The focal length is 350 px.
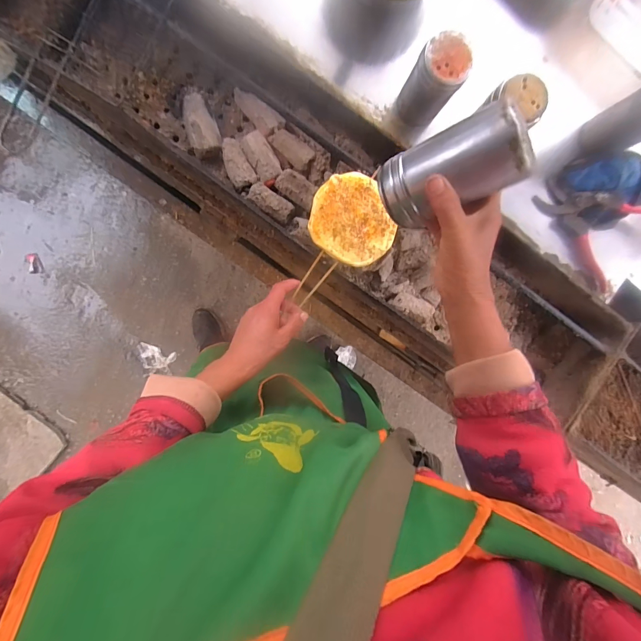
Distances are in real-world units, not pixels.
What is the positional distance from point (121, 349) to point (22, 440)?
430mm

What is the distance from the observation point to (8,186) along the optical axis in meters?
1.133

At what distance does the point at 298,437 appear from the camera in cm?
30.4

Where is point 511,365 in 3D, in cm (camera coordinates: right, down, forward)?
(17.8, 4.2, 33.1)

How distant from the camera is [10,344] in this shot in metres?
1.180

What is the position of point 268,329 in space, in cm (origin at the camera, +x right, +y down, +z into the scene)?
(-6.5, 1.1, 44.2)

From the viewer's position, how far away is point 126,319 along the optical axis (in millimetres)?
1231

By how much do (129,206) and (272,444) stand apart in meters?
1.193

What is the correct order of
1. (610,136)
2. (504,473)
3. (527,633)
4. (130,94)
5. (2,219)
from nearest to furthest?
(527,633), (504,473), (610,136), (130,94), (2,219)

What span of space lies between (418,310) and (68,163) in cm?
122.0

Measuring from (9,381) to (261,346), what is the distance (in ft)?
4.039

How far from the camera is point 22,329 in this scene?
1.184 m

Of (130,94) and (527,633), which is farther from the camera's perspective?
(130,94)

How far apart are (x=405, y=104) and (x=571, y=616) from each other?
1.794 feet

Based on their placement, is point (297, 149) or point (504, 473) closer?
point (504, 473)

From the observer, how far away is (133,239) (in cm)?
120.0

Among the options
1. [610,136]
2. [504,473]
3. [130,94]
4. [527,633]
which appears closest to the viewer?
[527,633]

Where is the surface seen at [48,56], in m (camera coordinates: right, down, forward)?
(-0.358, -0.347, 0.467)

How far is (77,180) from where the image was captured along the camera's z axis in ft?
3.767

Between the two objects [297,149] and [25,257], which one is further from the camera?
[25,257]

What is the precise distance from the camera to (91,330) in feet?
4.008

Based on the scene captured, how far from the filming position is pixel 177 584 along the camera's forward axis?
17.7 centimetres

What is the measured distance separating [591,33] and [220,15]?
525 mm
